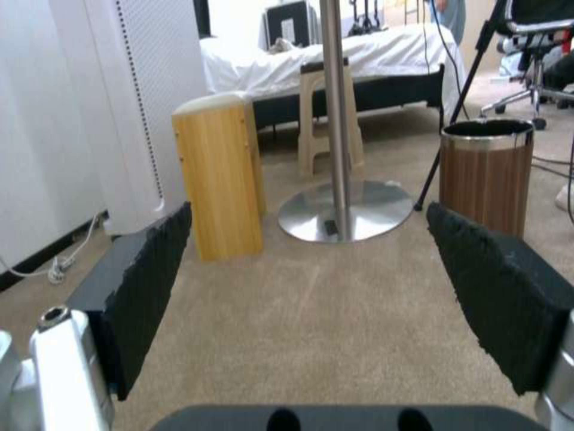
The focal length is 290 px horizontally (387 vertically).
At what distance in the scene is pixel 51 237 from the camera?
1.298m

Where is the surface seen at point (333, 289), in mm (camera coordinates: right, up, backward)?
(121, -155, -801)

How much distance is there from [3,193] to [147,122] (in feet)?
2.034

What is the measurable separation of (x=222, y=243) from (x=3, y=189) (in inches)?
35.82

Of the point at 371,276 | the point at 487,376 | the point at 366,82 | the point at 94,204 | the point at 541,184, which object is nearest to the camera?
the point at 487,376

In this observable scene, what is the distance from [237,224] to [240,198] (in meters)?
0.073

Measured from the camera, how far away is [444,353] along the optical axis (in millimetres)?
579

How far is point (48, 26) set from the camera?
1322 millimetres

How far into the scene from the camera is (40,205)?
1260 mm

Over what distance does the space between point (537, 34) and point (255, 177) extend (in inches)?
72.04

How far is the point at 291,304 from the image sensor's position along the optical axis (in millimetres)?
778

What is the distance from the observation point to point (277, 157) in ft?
7.310

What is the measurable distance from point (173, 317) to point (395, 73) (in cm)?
180.3

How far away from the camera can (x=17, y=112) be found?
46.87 inches

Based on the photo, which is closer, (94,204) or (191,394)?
(191,394)

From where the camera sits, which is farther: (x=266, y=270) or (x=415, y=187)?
(x=415, y=187)

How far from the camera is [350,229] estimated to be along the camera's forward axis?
3.423ft

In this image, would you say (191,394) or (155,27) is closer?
(191,394)

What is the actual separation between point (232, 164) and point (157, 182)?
385 millimetres

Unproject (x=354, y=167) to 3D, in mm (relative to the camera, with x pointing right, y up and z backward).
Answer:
(376, 202, -1688)

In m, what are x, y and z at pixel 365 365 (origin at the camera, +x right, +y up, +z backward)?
(0.155, -0.230, -0.588)

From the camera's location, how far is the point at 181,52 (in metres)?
1.304

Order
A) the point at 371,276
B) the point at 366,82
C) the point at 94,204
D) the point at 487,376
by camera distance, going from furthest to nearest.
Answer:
the point at 366,82 > the point at 94,204 > the point at 371,276 > the point at 487,376
